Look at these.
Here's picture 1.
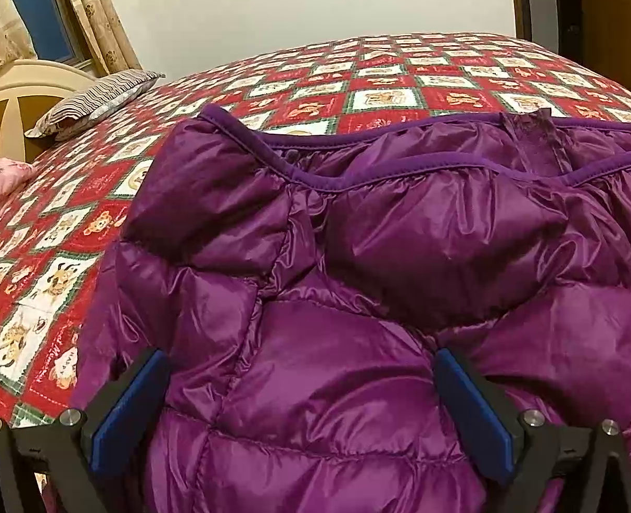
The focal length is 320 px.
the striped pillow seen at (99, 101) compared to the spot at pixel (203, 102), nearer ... spot at pixel (203, 102)
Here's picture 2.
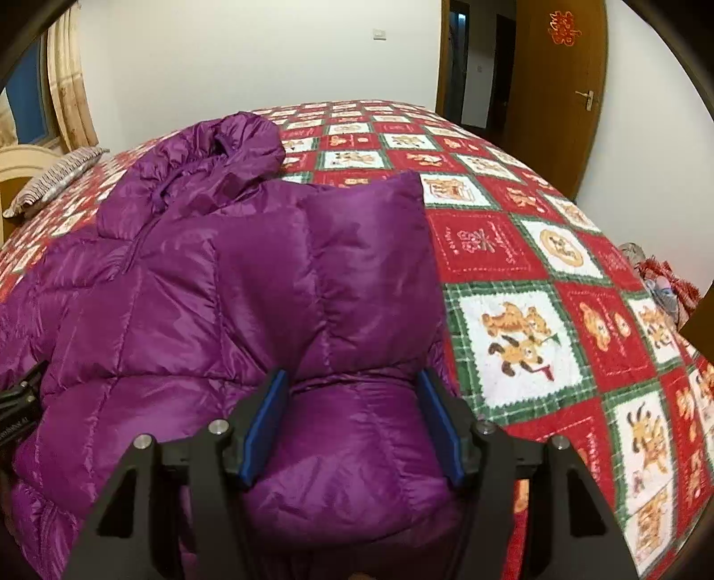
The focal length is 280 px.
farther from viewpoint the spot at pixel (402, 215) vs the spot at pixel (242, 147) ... spot at pixel (242, 147)
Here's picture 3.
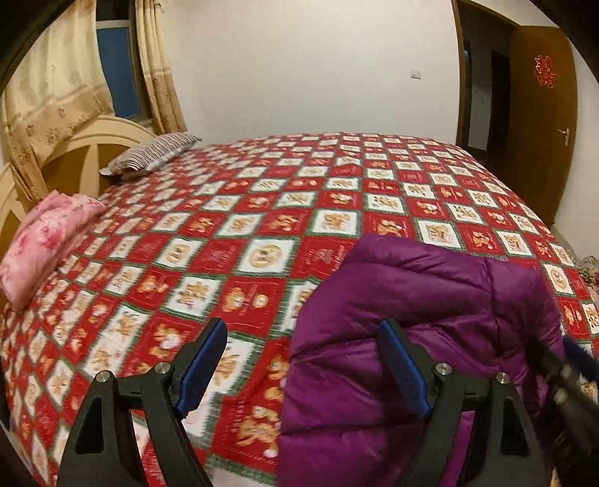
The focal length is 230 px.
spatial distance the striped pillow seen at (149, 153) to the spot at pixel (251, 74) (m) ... 1.125
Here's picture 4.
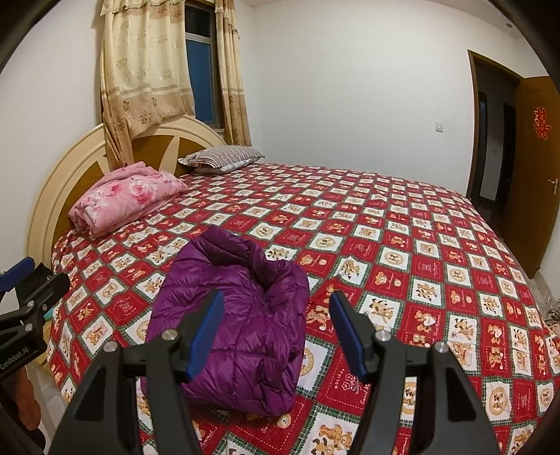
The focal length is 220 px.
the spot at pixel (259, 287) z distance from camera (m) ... 0.358
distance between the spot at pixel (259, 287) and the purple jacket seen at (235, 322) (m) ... 0.117
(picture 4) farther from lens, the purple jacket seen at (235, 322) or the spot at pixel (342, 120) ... spot at pixel (342, 120)
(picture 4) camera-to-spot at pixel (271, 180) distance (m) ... 1.130
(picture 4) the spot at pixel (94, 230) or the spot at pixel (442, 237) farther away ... spot at pixel (94, 230)
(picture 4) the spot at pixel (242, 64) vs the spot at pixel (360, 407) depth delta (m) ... 1.478
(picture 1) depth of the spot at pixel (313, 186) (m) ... 0.127
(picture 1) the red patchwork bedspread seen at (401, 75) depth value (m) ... 0.429
